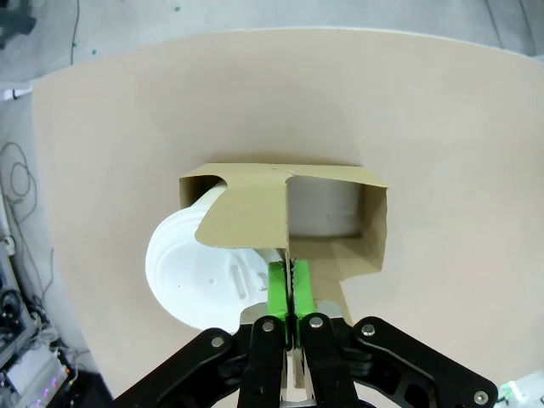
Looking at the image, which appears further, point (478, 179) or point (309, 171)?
point (478, 179)

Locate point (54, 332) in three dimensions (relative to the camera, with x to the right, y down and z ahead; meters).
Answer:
(-1.383, 0.792, 1.507)

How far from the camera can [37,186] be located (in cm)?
130.2

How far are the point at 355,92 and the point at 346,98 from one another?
0.013 meters

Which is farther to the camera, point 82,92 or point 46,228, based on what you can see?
point 46,228

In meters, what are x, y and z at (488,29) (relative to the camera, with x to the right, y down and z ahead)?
(0.953, -0.790, 0.948)

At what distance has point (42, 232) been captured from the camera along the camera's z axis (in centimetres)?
136.2

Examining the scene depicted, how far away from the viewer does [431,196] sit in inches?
13.36

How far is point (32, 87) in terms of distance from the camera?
1.043 ft

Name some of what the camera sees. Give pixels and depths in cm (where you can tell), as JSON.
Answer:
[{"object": "carrier", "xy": [328, 192], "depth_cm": 34.2}, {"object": "cup", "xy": [200, 272]}]

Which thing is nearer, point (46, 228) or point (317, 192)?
point (317, 192)

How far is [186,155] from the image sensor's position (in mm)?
338

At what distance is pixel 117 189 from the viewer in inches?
13.83

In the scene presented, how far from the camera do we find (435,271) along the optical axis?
1.196ft

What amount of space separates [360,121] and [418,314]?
10.79 inches

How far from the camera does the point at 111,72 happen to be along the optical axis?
314 mm

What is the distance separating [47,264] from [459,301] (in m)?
1.874

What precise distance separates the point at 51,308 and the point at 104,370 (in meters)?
1.525
